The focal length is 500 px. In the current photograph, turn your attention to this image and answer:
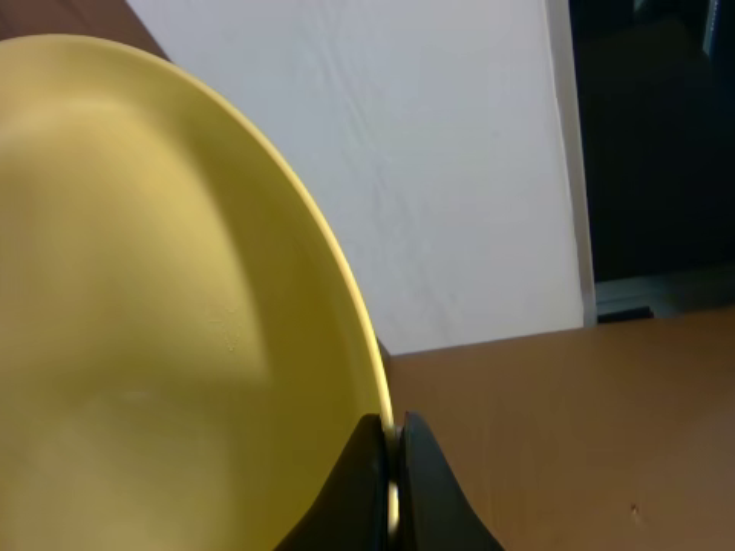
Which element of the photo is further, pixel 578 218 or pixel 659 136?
pixel 659 136

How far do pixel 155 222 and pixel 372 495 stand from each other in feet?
0.284

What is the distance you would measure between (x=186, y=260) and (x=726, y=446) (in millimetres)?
765

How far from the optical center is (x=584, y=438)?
711mm

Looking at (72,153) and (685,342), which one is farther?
(685,342)

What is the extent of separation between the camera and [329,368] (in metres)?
0.112

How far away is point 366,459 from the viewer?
0.245 ft

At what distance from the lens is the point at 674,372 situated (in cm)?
71.8

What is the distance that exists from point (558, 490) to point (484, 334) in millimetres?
273

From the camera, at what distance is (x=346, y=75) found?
0.490m

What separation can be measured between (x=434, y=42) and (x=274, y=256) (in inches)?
16.26

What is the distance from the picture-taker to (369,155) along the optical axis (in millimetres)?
574

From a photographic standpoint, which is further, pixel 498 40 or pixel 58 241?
pixel 498 40

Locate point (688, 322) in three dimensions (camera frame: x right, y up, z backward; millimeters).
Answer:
(505, -74, -759)

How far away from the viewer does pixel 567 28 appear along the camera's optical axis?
17.66 inches

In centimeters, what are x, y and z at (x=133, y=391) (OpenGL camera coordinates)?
(-5.8, -2.9, -12.6)

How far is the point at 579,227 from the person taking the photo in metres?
0.653

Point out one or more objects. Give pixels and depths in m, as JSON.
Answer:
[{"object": "yellow plate", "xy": [101, 308], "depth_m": 0.127}]
